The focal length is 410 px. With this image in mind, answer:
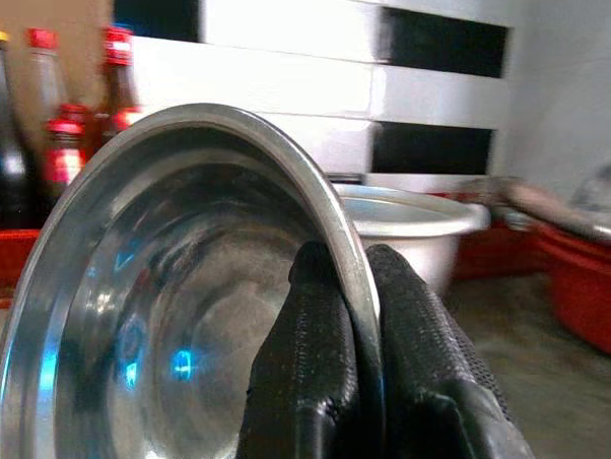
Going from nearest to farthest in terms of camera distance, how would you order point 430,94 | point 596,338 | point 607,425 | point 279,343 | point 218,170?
point 279,343 < point 218,170 < point 607,425 < point 596,338 < point 430,94

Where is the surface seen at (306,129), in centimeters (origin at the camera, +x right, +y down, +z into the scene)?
(-0.1, -17.4, 70.7)

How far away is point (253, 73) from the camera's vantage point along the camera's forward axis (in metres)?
0.658

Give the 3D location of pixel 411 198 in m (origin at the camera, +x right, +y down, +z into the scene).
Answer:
(0.125, -0.036, 0.477)

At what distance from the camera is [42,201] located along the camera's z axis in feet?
1.455

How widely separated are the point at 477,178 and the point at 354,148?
29.0cm

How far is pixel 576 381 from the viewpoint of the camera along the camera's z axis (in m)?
0.337

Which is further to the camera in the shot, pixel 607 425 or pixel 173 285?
pixel 607 425

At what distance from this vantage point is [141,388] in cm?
15.4

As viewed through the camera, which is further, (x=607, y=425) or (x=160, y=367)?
(x=607, y=425)

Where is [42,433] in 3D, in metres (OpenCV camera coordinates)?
(-0.094, 0.072, 0.144)

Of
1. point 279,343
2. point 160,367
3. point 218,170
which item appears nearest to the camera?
point 279,343

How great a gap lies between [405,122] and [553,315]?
438 mm

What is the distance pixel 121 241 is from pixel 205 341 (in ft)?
0.166

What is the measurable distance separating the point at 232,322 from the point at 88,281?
0.061m

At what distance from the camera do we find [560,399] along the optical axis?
1.018 feet

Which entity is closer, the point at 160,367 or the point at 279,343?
the point at 279,343

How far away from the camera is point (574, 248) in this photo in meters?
0.372

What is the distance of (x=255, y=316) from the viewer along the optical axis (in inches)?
5.43

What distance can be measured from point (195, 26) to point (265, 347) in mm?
660

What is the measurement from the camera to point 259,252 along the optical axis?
5.51 inches

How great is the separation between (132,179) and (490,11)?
87.0 cm

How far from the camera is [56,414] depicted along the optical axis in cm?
14.8
